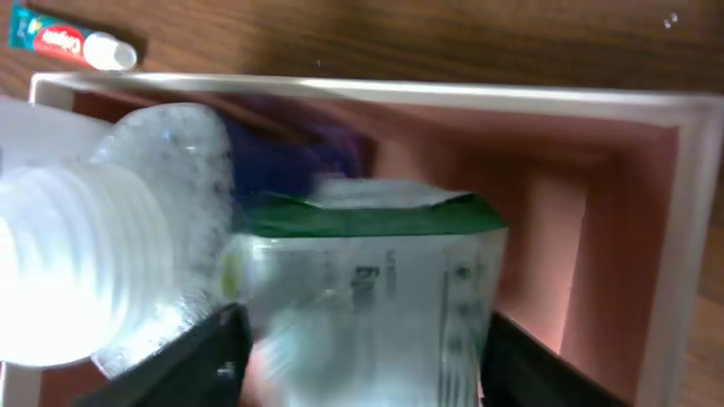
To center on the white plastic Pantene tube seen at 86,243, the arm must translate left.
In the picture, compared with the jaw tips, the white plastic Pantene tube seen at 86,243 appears higher.
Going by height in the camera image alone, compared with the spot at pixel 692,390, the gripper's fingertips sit higher.
